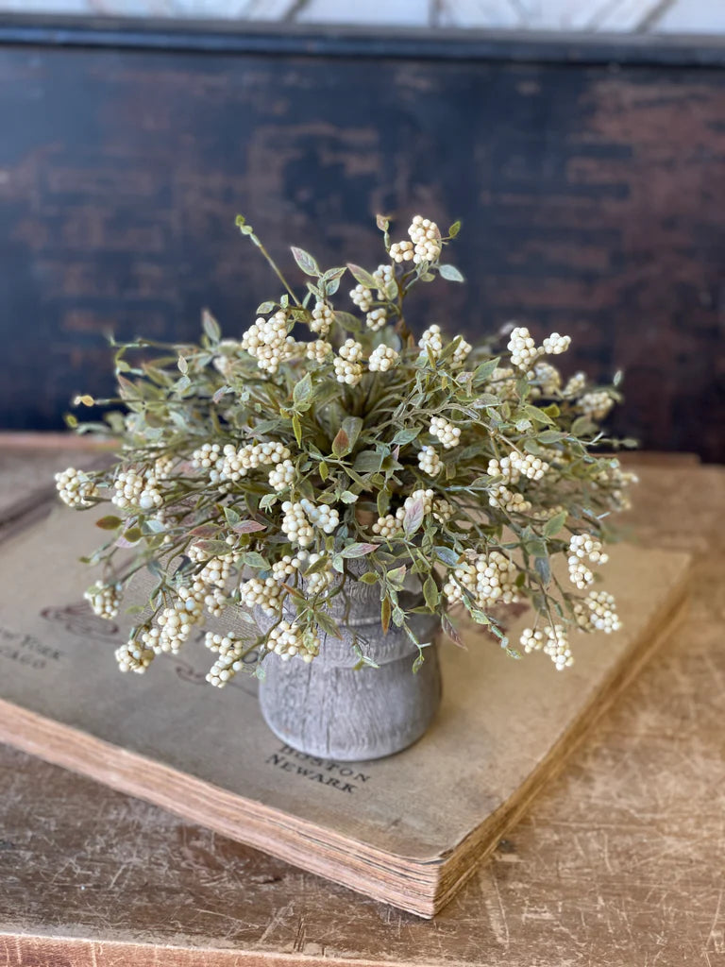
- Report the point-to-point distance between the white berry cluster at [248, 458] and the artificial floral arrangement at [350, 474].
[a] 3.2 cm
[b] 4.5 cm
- b
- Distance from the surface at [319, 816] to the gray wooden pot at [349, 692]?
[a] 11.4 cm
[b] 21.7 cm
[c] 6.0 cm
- c
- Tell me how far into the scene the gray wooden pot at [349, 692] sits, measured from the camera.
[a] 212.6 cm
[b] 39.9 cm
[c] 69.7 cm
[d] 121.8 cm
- c
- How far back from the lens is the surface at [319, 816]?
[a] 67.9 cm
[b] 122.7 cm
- a
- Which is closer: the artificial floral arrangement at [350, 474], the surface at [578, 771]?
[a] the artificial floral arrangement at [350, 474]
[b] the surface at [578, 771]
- a
